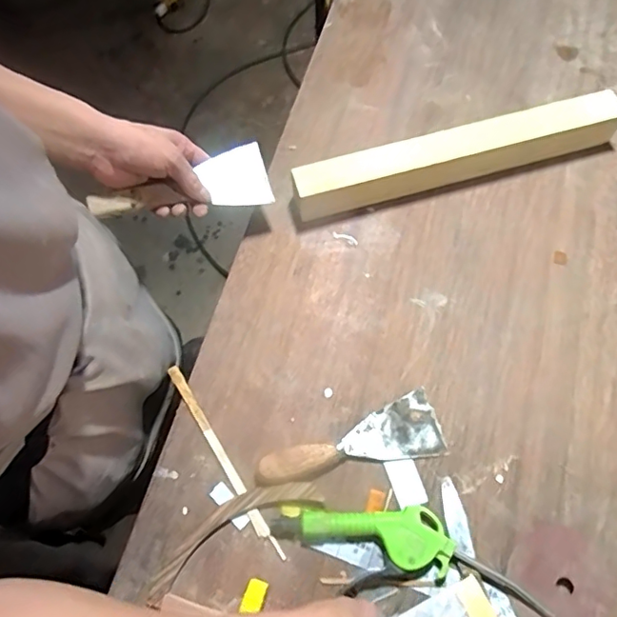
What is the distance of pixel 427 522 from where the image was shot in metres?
0.502

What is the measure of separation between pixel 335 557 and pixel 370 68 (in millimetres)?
621

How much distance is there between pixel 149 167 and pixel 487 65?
19.67 inches

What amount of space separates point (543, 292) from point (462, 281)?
0.091 metres

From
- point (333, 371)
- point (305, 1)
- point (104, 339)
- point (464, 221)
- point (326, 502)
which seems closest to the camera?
point (104, 339)

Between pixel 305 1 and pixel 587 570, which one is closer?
pixel 587 570

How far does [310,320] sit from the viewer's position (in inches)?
23.53

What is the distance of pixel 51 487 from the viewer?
0.464m

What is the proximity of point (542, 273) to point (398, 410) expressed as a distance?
0.237 metres

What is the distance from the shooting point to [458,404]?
0.552 m

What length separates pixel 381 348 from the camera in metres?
0.581

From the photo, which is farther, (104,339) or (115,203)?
(115,203)

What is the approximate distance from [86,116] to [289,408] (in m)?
0.345

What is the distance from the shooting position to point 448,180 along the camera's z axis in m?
0.650

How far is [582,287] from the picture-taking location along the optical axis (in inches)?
23.97

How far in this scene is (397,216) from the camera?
639mm

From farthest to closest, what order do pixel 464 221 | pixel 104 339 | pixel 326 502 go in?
pixel 464 221
pixel 326 502
pixel 104 339

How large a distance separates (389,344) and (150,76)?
172.3 centimetres

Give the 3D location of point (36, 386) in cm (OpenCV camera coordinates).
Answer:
(-17.5, 5.0, 34.8)

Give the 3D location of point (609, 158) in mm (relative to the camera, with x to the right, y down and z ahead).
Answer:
(376, -187, 673)

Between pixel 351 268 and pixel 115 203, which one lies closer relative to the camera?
pixel 115 203

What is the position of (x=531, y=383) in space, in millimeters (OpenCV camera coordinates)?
(234, 78, 564)

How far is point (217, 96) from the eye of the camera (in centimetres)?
184.0
